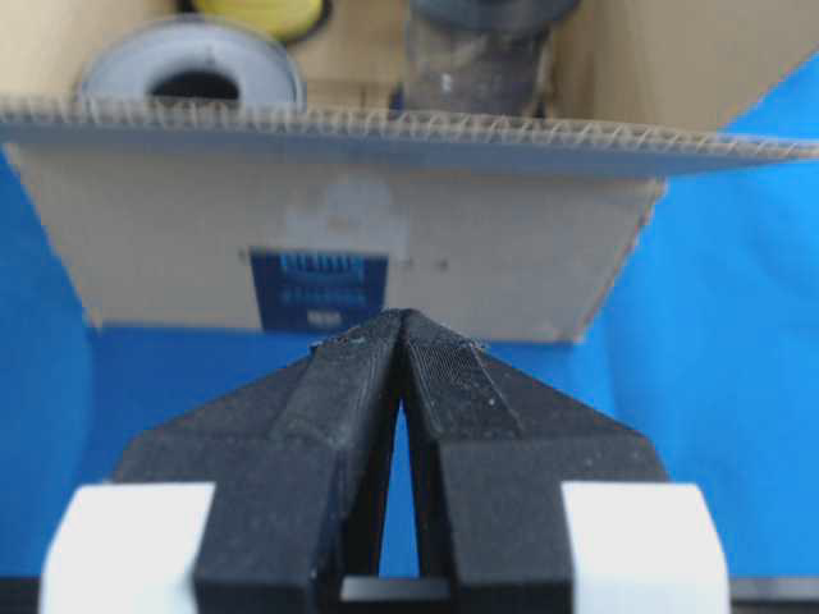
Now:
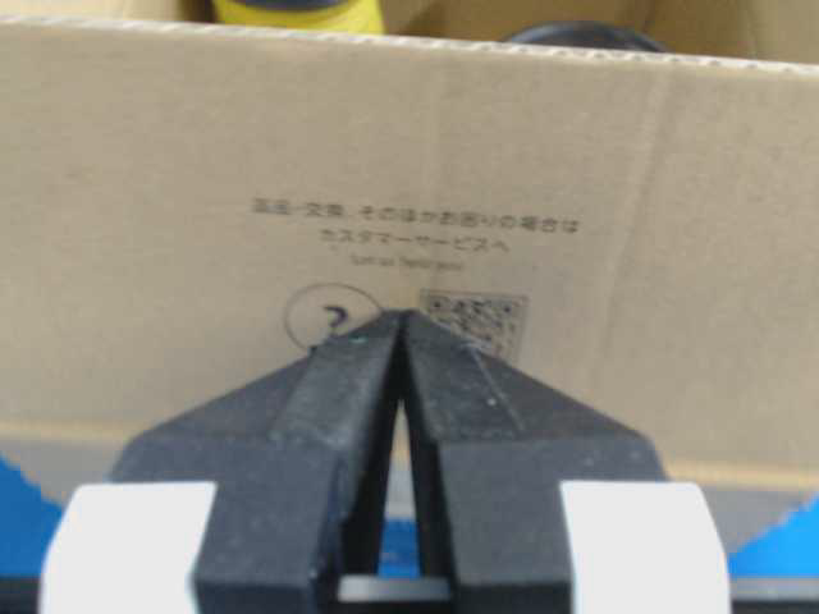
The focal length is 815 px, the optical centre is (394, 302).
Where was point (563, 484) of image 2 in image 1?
on the gripper
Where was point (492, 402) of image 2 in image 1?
on the gripper
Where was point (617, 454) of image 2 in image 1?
on the gripper
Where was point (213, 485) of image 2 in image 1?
on the gripper
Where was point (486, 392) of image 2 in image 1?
on the gripper
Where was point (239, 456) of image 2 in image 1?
on the gripper
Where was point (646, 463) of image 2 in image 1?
on the gripper
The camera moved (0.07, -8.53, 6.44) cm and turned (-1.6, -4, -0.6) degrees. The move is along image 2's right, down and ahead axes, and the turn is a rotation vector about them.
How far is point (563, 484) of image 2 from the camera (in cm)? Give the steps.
Match in image 1: it moves with the camera, so can't triangulate
Estimated depth ~ 7.2 cm
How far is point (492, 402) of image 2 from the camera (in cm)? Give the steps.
Match in image 1: it moves with the camera, so can't triangulate
Estimated depth ~ 9.3 cm
